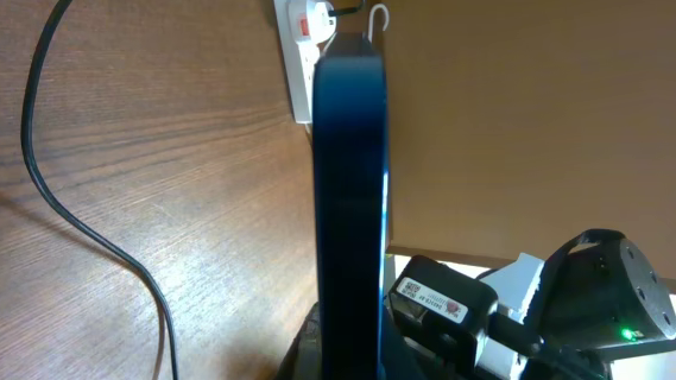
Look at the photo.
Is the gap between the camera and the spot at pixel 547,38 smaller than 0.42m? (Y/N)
N
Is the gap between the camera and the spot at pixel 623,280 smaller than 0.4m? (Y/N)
Y
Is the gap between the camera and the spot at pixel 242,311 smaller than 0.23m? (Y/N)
N
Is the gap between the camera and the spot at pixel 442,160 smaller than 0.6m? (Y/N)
N
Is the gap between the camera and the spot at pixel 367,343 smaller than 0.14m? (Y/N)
Y
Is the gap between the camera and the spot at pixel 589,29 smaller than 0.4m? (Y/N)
N
